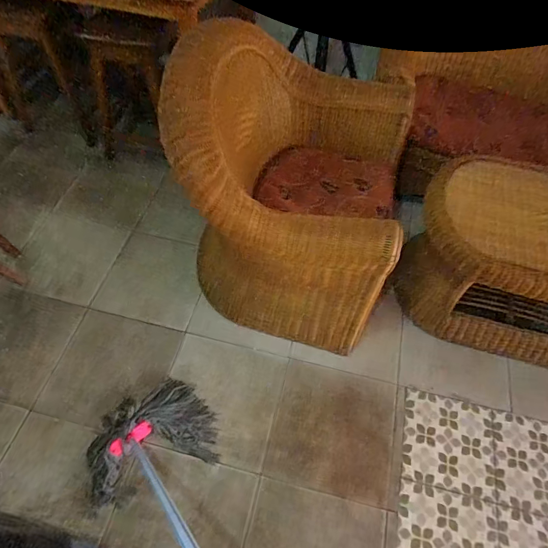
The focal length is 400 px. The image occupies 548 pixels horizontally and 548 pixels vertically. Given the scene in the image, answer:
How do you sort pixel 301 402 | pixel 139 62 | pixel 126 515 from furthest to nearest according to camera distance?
pixel 139 62 → pixel 301 402 → pixel 126 515

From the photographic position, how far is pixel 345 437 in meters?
1.334

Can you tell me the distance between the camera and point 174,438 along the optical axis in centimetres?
130.4

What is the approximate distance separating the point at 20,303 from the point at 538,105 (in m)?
2.042

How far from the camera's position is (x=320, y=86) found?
1.485 metres

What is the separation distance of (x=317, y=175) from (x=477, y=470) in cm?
114.9

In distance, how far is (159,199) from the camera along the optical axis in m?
1.830

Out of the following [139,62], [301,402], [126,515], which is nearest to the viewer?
[126,515]

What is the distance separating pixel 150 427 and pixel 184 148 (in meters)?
0.870

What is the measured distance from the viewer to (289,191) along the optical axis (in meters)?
1.567

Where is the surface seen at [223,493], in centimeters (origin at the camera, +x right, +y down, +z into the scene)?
(-15.7, 68.0, 125.4)

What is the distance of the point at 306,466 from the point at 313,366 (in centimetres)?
35.0

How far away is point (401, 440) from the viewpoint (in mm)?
1337

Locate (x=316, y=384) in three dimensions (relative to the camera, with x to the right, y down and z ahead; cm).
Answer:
(15.0, 39.4, 144.3)

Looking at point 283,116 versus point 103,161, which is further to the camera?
point 103,161

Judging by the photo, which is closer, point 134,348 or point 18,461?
point 18,461

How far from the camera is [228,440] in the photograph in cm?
133.0

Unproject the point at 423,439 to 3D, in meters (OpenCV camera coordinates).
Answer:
(0.497, 0.548, 1.339)

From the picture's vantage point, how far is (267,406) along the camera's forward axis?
4.591ft

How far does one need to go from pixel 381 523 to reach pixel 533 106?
1.490 m

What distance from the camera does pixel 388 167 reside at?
1.540 meters

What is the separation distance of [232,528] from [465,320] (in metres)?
1.067

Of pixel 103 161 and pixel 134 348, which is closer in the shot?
pixel 134 348
